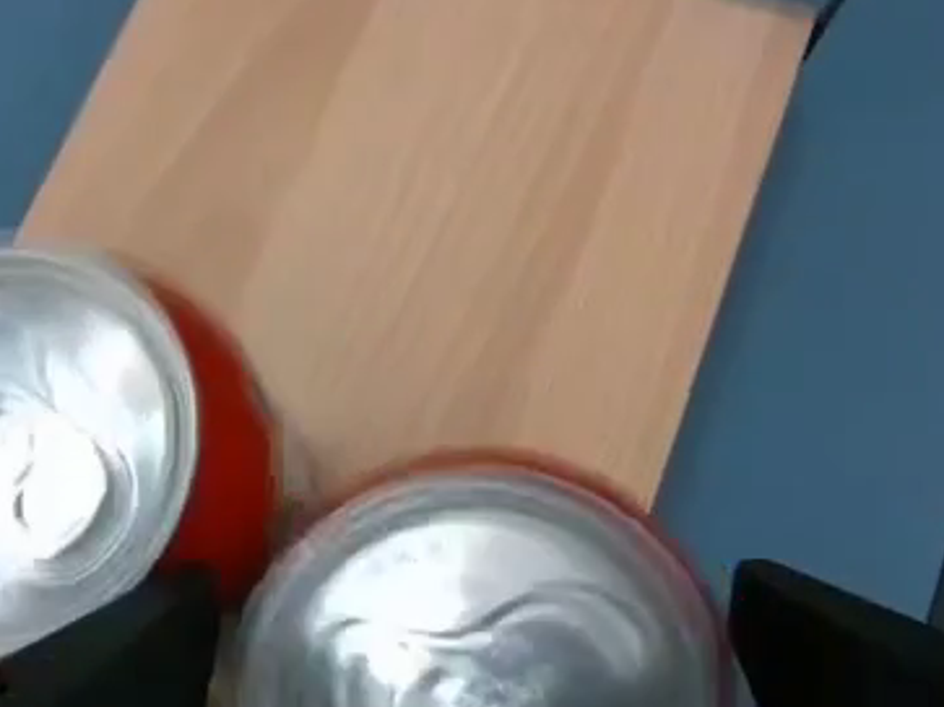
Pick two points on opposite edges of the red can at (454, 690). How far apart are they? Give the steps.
True size ~ 5.9 cm
Edges: (227, 690), (729, 690)
Size in pixels = 729 - 227 = 502 px
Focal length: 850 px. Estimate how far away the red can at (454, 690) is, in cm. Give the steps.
Distance = focal length * true size / size in pixels = 850 * 5.9 / 502 = 10.0 cm
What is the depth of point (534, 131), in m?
0.25
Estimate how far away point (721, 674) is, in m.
0.10
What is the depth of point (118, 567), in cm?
11.0
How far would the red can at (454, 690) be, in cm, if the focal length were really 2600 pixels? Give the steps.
Distance = focal length * true size / size in pixels = 2600 * 5.9 / 502 = 30.6 cm
